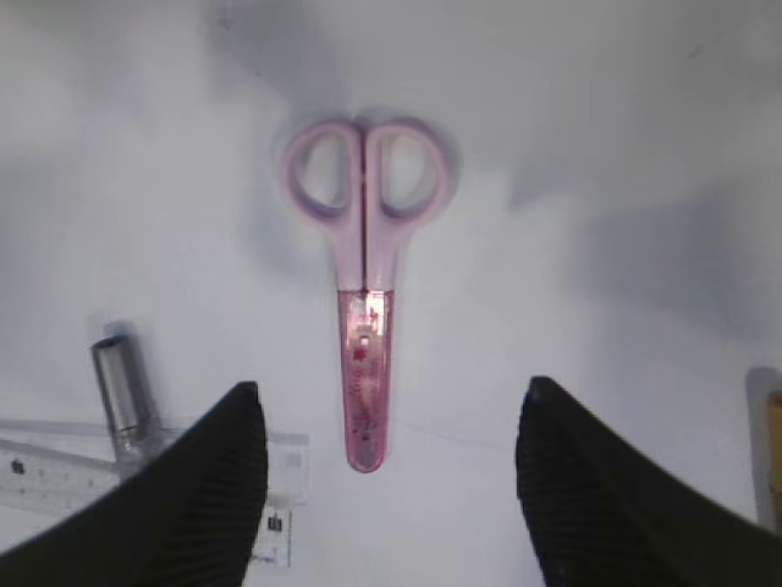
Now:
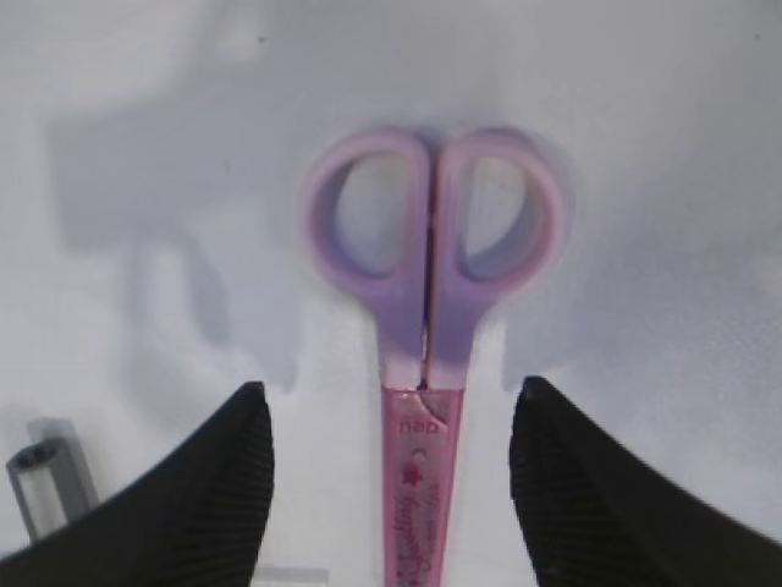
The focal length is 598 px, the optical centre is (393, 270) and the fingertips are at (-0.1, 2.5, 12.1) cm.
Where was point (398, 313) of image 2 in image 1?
[345, 240]
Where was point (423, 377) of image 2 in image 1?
[364, 283]
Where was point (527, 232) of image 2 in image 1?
[426, 184]
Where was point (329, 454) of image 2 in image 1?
[304, 343]
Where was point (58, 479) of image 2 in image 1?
[124, 359]
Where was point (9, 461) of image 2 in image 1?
[92, 345]
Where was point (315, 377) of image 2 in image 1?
[289, 283]
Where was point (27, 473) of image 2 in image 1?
[104, 352]
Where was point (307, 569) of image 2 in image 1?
[295, 434]
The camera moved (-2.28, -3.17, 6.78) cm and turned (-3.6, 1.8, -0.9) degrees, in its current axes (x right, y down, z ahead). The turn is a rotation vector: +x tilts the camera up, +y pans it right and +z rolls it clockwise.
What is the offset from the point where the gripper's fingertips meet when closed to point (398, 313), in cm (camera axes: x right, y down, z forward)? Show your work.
Match in image 1: (345, 240)
Lens distortion: small
With the camera's turn undone = (345, 240) rotated by (3.6, -1.8, 0.9) degrees = (327, 201)
Disparity in y = 201 - 313 = -112 px
Pixels from centre = 201 - 270 = -69 px
Depth = (focal length · move down - pixels from centre · move ahead) / disparity = (598 · (-3.17) - (-69) · 6.78) / (-112) = (-1895.66 - (-467.82)) / (-112) = -1427.84 / (-112) = 12.7 cm
Right of the camera = (x - centre x) · depth / focal length = (398 - 393) · 12.7 / 598 = 0.1 cm
Down from the camera = (y - centre y) · depth / focal length = (313 - 270) · 12.7 / 598 = 0.9 cm
From the fingertips = (right, down, depth) - fingertips = (0.1, 0.9, 12.7) - (-0.1, 2.5, 12.1) = (0.2, -1.6, 0.6) cm
Between the fingers? maybe
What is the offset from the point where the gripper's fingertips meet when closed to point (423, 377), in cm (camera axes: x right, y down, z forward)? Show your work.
Match in image 1: (364, 283)
Lens distortion: small
With the camera's turn undone = (364, 283) rotated by (3.6, -1.8, 0.9) degrees = (345, 245)
Disparity in y = 245 - 377 = -132 px
Pixels from centre = 245 - 270 = -25 px
Depth = (focal length · move down - pixels from centre · move ahead) / disparity = (598 · (-3.17) - (-25) · 6.78) / (-132) = (-1895.66 - (-169.5)) / (-132) = -1726.16 / (-132) = 13.1 cm
Right of the camera = (x - centre x) · depth / focal length = (423 - 393) · 13.1 / 598 = 0.7 cm
Down from the camera = (y - centre y) · depth / focal length = (377 - 270) · 13.1 / 598 = 2.3 cm
From the fingertips = (right, down, depth) - fingertips = (0.7, 2.3, 13.1) - (-0.1, 2.5, 12.1) = (0.8, -0.2, 1.0) cm
Between the fingers? maybe
